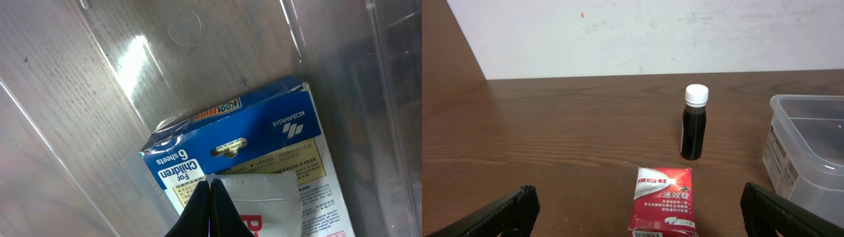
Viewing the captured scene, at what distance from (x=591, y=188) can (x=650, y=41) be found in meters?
0.396

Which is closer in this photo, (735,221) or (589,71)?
(735,221)

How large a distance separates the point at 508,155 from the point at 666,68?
0.423 meters

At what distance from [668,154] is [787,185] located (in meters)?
0.156

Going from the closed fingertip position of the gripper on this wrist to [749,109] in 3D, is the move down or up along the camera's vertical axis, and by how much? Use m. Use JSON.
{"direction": "up", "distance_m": 0.053}

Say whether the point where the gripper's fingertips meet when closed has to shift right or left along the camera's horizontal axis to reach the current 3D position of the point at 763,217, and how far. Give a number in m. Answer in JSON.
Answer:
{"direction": "right", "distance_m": 0.049}

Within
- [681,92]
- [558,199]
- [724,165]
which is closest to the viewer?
[558,199]

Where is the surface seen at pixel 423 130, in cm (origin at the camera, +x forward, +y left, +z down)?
(44.5, 44.2, 2.4)

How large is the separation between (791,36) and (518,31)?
683 millimetres

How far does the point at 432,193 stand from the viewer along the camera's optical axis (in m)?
0.308

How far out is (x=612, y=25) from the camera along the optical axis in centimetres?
52.8

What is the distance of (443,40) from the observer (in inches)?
20.72

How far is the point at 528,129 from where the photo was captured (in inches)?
16.76

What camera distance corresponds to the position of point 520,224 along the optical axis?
83mm

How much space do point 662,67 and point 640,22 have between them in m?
0.126

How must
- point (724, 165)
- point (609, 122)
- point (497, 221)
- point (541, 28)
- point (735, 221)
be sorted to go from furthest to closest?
point (541, 28), point (609, 122), point (724, 165), point (735, 221), point (497, 221)

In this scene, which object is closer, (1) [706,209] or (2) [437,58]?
(1) [706,209]

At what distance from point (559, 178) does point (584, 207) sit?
68mm

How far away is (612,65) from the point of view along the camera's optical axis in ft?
1.920

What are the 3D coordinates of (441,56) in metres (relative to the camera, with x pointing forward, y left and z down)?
(0.525, 0.476, -0.156)

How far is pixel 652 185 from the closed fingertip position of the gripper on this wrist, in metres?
0.134

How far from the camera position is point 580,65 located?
0.596 m

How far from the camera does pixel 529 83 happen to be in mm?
602

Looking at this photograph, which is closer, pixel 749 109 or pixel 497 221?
pixel 497 221

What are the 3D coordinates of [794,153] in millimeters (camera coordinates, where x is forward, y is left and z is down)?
(229, -173, 37)

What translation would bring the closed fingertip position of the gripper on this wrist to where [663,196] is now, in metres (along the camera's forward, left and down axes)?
(0.116, -0.030, 0.044)

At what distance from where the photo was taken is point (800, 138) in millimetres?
217
